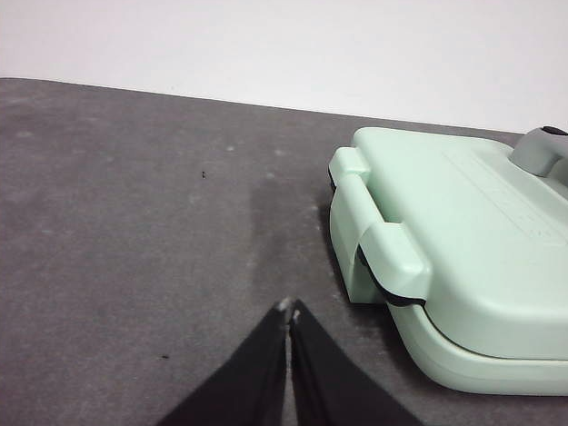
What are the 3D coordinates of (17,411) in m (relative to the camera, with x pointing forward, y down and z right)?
(0.210, 0.101, -0.135)

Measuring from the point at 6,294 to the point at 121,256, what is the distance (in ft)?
0.251

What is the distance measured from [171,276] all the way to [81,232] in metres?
0.092

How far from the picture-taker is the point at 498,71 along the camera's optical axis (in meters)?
0.720

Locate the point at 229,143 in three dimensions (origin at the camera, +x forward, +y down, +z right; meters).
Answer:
(0.541, -0.091, -0.071)

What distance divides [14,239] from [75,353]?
0.432ft

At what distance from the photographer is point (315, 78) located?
2.287 ft

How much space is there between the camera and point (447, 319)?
21.3 centimetres

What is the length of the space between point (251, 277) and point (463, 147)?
230 mm

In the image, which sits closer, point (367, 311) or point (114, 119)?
point (367, 311)

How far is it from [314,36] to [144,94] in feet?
0.942

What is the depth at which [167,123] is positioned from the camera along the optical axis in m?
0.572

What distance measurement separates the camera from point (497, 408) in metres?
0.249

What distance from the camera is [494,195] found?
0.298 metres

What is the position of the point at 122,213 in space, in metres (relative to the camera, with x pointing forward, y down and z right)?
(0.372, 0.000, -0.145)

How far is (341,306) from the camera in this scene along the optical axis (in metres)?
0.307

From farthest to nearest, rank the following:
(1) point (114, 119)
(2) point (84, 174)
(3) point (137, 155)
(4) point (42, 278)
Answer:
(1) point (114, 119)
(3) point (137, 155)
(2) point (84, 174)
(4) point (42, 278)

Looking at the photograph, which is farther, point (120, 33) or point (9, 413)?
point (120, 33)

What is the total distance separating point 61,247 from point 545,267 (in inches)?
13.00

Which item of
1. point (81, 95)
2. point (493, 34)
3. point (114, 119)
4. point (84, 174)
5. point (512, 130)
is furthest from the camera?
point (512, 130)

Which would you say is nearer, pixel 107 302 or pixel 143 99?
pixel 107 302

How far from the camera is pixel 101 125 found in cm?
53.4

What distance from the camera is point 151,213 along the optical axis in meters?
0.377
